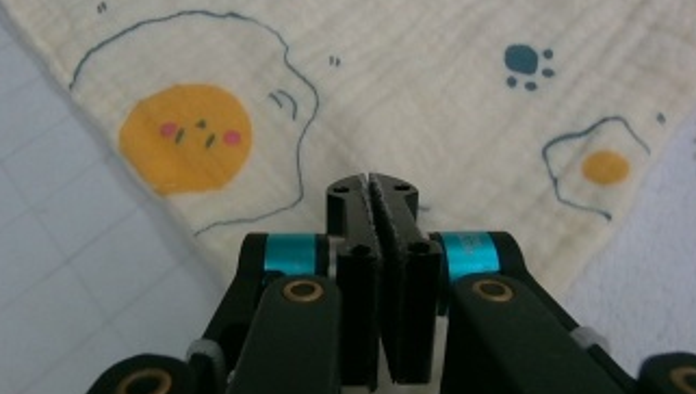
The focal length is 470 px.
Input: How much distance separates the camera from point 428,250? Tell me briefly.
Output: The picture puts point 428,250 at a depth of 77 mm.
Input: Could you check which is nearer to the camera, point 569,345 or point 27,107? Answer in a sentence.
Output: Of point 569,345 and point 27,107, the lower depth value goes to point 569,345.
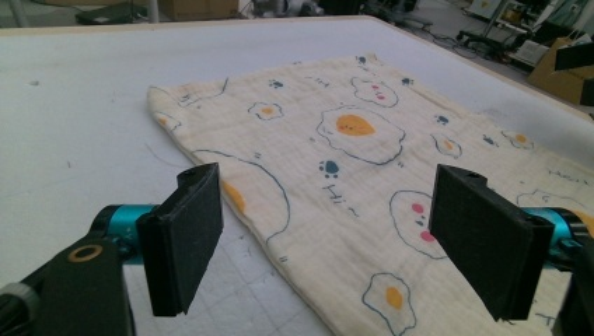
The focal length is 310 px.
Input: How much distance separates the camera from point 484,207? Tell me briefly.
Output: The picture puts point 484,207 at a depth of 76 mm.
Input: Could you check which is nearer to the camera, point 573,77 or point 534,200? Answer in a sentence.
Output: Of point 573,77 and point 534,200, the lower depth value goes to point 534,200.
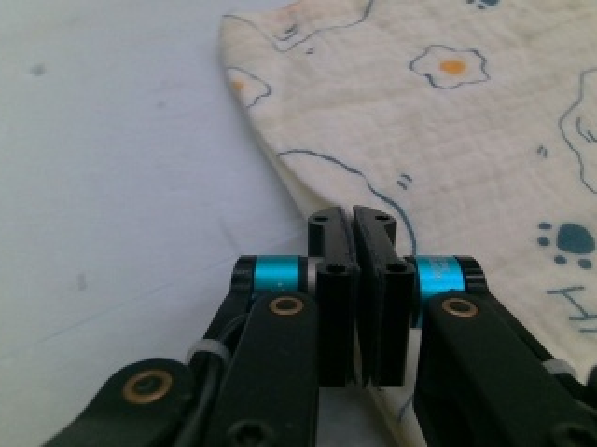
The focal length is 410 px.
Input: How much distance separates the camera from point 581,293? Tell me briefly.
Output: The picture puts point 581,293 at a depth of 110 mm.
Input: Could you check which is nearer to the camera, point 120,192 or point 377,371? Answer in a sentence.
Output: Of point 120,192 and point 377,371, the lower depth value goes to point 377,371.
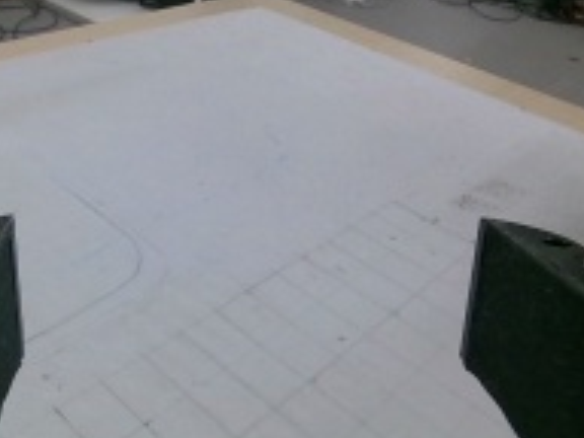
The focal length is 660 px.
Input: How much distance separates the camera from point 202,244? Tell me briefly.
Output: The picture puts point 202,244 at a depth of 305 mm.
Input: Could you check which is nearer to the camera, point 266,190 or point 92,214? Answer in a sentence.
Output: Of point 266,190 and point 92,214, the lower depth value goes to point 92,214.
